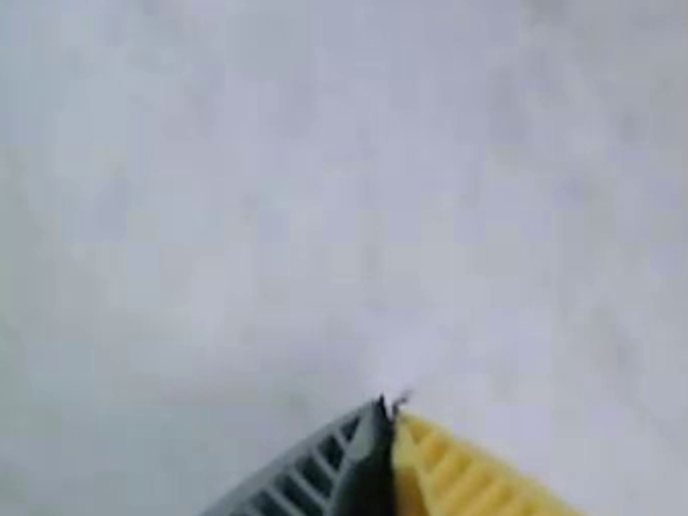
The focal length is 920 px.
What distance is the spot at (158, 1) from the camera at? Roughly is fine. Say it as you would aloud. eighteen centimetres
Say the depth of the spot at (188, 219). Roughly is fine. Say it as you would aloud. seventeen centimetres
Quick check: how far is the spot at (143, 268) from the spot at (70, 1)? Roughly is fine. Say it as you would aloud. six centimetres
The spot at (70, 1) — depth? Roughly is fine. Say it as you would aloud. nineteen centimetres
